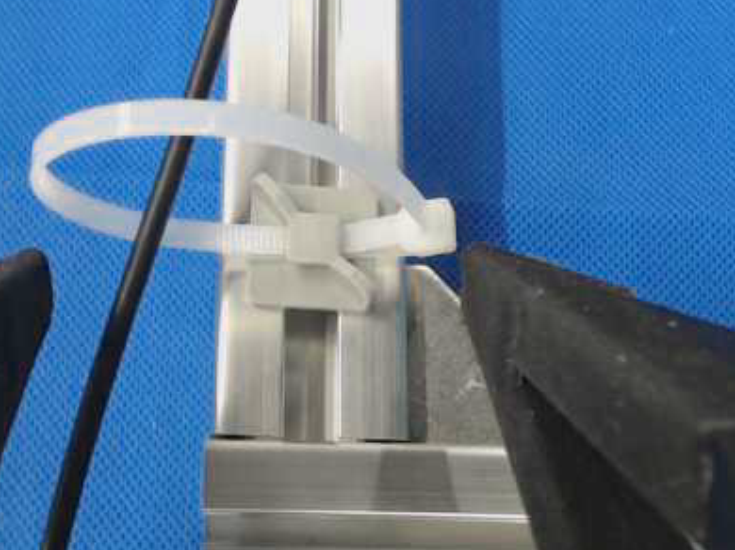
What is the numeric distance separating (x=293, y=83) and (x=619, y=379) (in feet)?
0.375

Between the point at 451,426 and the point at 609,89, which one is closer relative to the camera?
the point at 451,426

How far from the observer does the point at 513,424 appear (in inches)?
5.65

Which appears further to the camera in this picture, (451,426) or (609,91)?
(609,91)

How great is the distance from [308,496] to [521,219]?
0.073 meters

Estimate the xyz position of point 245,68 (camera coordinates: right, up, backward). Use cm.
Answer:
(-2.0, 3.5, -20.5)

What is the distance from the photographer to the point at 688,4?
0.811ft

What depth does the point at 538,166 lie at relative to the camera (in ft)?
0.763

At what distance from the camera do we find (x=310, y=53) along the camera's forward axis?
0.686 feet

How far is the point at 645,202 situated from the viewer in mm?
232

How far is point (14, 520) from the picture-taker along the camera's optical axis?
0.666 ft

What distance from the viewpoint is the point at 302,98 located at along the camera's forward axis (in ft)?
0.675

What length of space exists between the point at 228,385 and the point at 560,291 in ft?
0.232

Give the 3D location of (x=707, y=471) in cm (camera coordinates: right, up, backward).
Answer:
(2.3, -1.4, -8.7)

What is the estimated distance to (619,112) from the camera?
23.8 cm

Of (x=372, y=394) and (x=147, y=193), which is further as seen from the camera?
(x=147, y=193)

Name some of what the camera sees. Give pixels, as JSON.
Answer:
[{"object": "wire", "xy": [164, 200]}]
